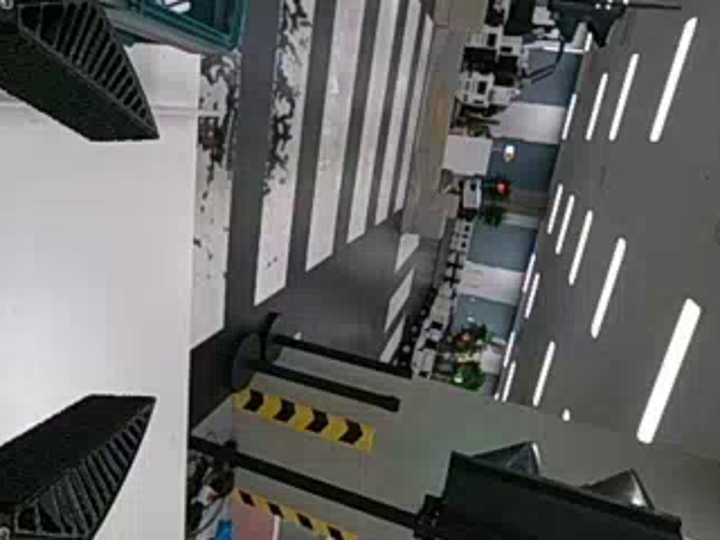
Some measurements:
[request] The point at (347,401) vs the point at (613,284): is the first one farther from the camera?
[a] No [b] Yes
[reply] [a]
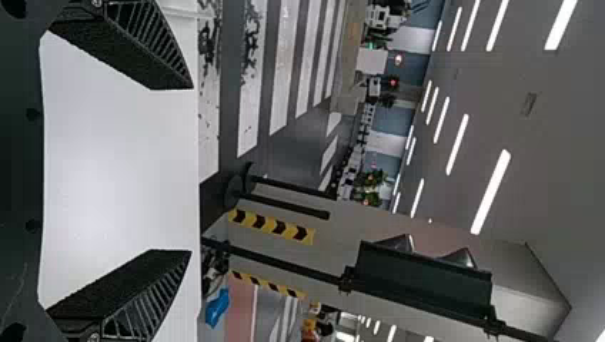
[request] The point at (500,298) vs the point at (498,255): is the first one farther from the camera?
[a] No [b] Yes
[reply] [a]
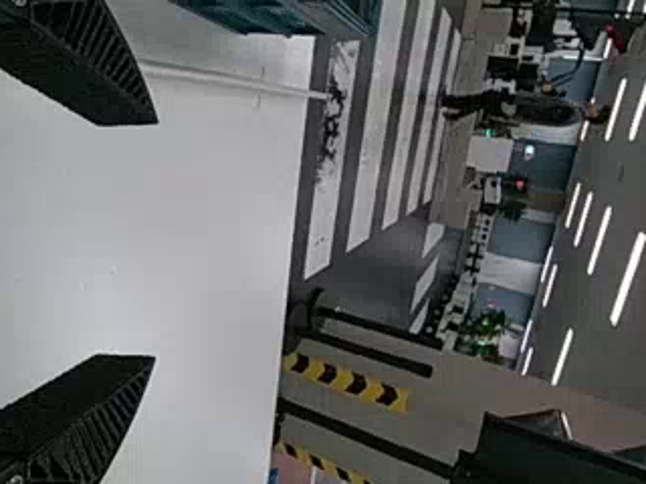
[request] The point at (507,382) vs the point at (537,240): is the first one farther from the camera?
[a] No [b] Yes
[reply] [a]
